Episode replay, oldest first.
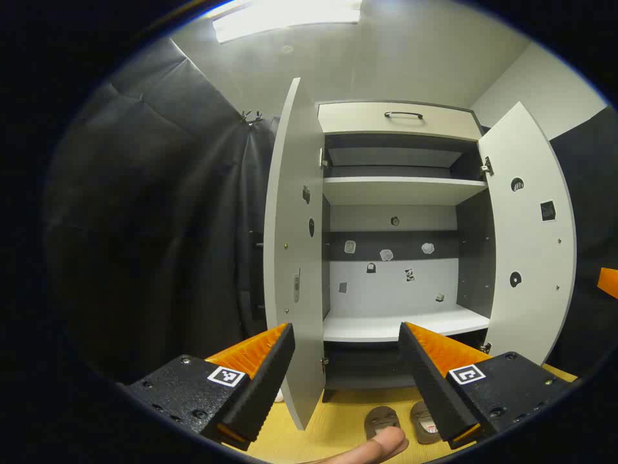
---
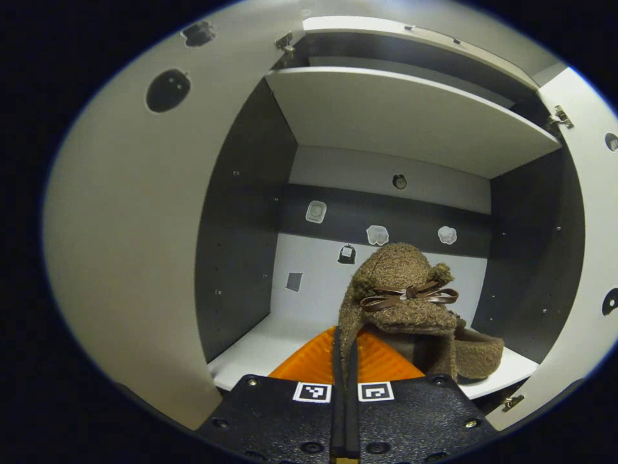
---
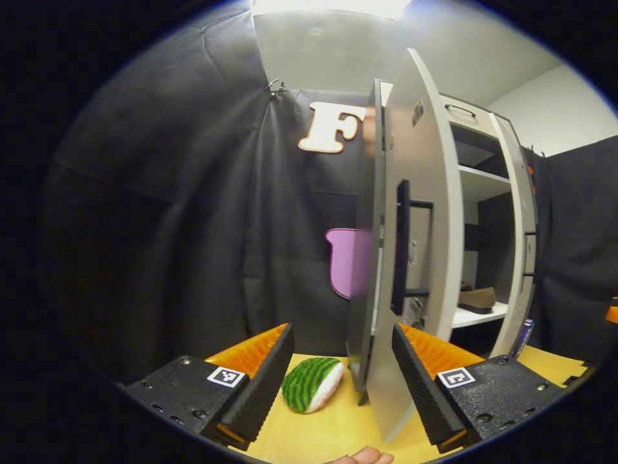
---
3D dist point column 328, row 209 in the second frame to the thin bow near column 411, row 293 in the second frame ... 301 millimeters
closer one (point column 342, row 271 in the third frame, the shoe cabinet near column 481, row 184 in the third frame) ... the shoe cabinet near column 481, row 184 in the third frame
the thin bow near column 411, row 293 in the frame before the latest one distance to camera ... 119 millimeters
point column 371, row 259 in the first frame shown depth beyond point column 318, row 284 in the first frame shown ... 253 millimeters
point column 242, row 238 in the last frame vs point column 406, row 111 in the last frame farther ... point column 242, row 238 in the last frame
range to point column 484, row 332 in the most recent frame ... 420 millimeters
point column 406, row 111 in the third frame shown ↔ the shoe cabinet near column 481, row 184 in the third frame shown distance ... 413 millimeters
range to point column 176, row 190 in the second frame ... 122 millimeters
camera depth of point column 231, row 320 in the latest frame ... 585 millimeters
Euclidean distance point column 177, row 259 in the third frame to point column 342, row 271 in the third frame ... 542 millimeters
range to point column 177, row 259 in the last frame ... 426 millimeters
